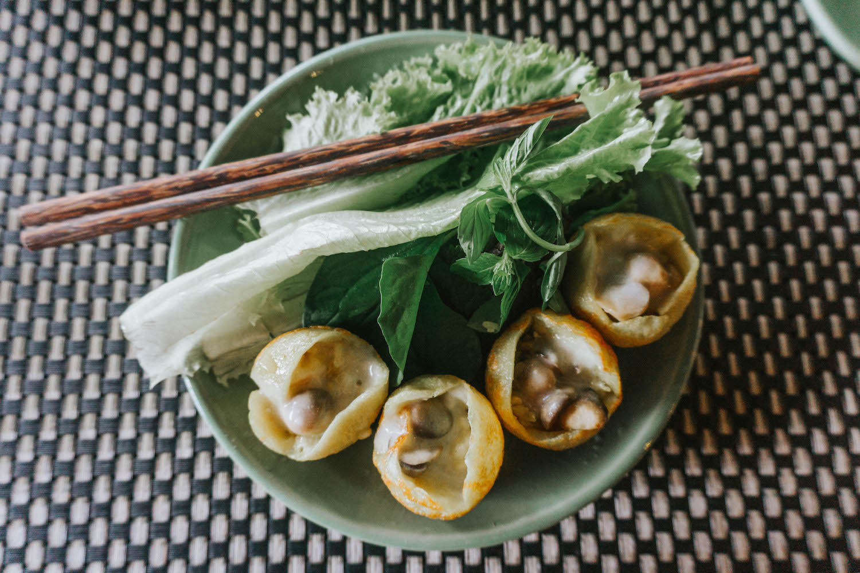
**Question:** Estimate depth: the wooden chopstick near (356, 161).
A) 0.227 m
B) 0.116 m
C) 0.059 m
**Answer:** A)

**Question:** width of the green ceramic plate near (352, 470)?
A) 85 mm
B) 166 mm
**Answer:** B)

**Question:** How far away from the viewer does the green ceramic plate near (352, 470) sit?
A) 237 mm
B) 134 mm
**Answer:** A)

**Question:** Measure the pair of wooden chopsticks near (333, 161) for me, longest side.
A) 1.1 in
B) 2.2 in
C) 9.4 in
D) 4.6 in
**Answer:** C)

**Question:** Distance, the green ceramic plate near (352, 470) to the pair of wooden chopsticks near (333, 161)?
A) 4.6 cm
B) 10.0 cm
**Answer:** B)

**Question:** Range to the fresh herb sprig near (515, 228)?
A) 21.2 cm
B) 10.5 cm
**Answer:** A)

